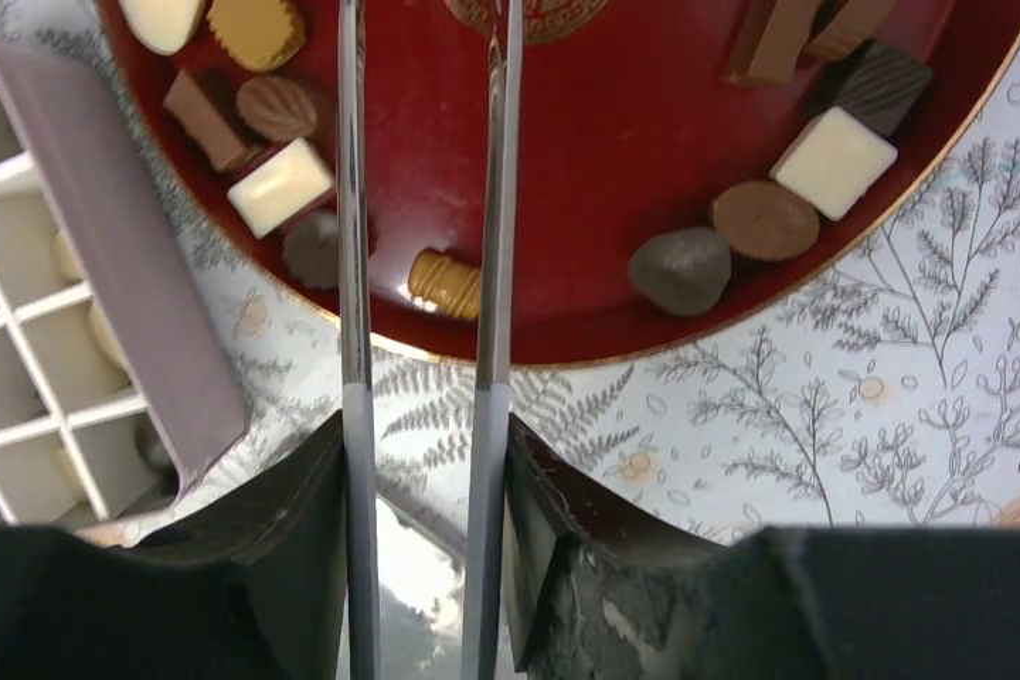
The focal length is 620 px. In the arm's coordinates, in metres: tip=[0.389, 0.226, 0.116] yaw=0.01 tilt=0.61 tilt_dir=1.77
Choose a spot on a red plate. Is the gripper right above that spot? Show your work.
Red plate: at (646, 135)
Going straight down, the gripper lands at: (460, 326)
Offset right in the image ≈ 0.066 m
Offset up in the image ≈ 0.071 m
Image right, in the arm's axes = (cos(yaw), sin(yaw)) = (cos(0.01), sin(0.01)) = (1.000, 0.010)
Image up, in the arm's axes = (-sin(yaw), cos(yaw)) = (-0.010, 1.000)
Move = offset right * image right + offset up * image up = 0.066 * (1.000, 0.010) + 0.071 * (-0.010, 1.000) = (0.065, 0.072) m
Goal = tip + move = (0.389, 0.226) + (0.065, 0.072) = (0.454, 0.298) m
Length of the move = sqrt(0.065^2 + 0.072^2) = 0.097 m
Lined up (within 0.02 m)? 0.097 >= 0.02, so no
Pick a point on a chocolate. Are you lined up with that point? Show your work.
Chocolate: at (767, 223)
Going straight down, the gripper lands at: (460, 326)
Offset right in the image ≈ 0.105 m
Offset up in the image ≈ 0.042 m
Image right, in the arm's axes = (cos(yaw), sin(yaw)) = (cos(0.01), sin(0.01)) = (1.000, 0.010)
Image up, in the arm's axes = (-sin(yaw), cos(yaw)) = (-0.010, 1.000)
Move = offset right * image right + offset up * image up = 0.105 * (1.000, 0.010) + 0.042 * (-0.010, 1.000) = (0.105, 0.043) m
Goal = tip + move = (0.389, 0.226) + (0.105, 0.043) = (0.494, 0.269) m
Length of the move = sqrt(0.105^2 + 0.043^2) = 0.113 m
Lined up (within 0.02 m)? 0.113 >= 0.02, so no
